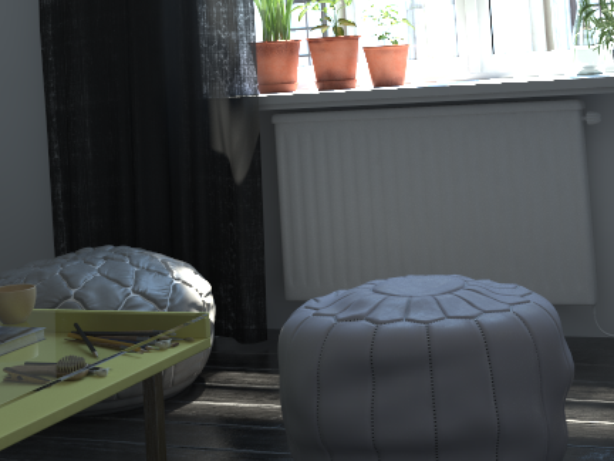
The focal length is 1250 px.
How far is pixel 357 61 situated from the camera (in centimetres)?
443

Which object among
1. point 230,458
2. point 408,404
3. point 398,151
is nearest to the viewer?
point 408,404

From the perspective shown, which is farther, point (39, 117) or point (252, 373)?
point (39, 117)

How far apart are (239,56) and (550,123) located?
976mm

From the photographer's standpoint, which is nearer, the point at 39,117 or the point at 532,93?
the point at 532,93

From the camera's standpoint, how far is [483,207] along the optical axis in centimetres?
384

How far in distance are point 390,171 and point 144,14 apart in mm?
946

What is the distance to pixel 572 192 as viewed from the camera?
372cm

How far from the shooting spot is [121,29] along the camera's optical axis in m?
4.08

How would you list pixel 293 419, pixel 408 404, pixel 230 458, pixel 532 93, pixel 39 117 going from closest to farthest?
pixel 408 404, pixel 293 419, pixel 230 458, pixel 532 93, pixel 39 117

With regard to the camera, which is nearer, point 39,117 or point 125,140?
point 125,140

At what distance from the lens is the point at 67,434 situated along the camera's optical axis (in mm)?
3241

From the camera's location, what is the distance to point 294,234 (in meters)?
4.10

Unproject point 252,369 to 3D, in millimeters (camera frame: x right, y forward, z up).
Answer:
(-156, 3762, -385)

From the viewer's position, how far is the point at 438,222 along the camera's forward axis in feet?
12.8

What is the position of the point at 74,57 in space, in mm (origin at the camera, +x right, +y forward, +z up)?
(-767, 4115, 561)

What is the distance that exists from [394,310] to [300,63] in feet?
6.90

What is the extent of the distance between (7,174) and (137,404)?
1405mm

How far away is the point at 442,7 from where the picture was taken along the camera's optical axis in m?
4.27

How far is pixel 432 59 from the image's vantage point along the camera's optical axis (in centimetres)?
431

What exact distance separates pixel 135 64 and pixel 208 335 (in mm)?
1763

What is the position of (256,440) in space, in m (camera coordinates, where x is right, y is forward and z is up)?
(-0.12, 3.08, -0.47)

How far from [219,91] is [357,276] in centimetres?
72
